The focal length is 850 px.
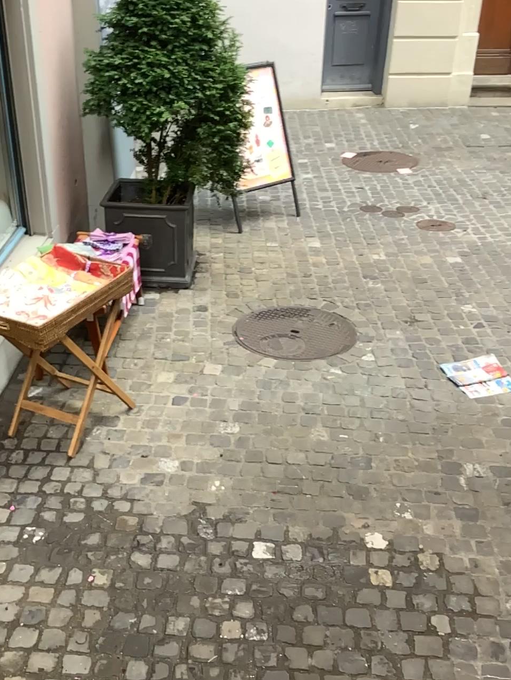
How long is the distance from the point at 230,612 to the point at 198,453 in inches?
38.3

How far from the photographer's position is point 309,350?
476cm

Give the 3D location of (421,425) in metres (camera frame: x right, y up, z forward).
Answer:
(0.81, -0.42, 4.15)

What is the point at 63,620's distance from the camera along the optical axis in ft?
9.87

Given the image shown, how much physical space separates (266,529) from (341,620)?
1.77 feet

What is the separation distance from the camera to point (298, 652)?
2.93 m

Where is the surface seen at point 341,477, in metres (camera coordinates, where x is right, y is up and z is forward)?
(0.38, -0.61, 3.78)

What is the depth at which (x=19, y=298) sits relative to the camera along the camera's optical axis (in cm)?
370

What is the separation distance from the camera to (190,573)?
324 cm

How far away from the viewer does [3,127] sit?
15.7 ft

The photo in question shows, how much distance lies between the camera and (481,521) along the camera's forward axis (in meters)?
3.55

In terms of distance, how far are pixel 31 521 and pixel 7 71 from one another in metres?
2.56

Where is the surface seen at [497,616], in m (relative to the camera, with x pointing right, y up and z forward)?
(0.88, -1.01, 3.10)

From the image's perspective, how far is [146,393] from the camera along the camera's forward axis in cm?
433

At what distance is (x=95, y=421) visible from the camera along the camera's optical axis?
4098 millimetres
